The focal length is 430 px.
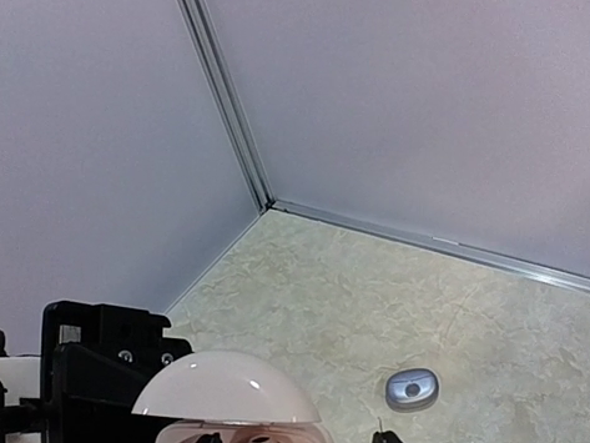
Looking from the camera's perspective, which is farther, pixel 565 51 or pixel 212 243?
pixel 212 243

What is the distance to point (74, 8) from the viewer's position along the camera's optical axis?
1.636ft

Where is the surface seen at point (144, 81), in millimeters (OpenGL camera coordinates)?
(-239, 224, -625)

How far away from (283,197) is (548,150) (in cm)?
52.5

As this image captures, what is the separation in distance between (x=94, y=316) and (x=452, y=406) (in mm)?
427

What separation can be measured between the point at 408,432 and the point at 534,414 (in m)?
0.151

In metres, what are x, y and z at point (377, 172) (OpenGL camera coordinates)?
(0.131, 0.078, -0.667)

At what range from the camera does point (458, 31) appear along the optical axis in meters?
0.439

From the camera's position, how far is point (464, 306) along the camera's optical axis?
1.801ft

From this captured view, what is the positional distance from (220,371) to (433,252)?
60.0 cm

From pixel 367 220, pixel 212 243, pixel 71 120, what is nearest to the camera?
pixel 71 120

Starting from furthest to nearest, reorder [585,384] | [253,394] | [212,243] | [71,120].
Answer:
[212,243] > [71,120] > [585,384] > [253,394]

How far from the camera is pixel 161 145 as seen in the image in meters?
0.681

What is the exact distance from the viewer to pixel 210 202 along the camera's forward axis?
791mm

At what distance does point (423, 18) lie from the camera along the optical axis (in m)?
0.454

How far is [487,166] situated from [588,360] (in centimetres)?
28.9

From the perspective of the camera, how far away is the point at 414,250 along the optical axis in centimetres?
65.9

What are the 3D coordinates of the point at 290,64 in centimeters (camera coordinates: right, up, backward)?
(-0.7, 24.1, -62.4)

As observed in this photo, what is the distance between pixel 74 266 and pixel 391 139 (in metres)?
0.515

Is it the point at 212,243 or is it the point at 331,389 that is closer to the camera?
the point at 331,389

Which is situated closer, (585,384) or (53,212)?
(585,384)

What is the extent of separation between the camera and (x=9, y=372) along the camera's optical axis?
138 mm

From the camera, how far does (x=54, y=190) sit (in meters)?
0.544
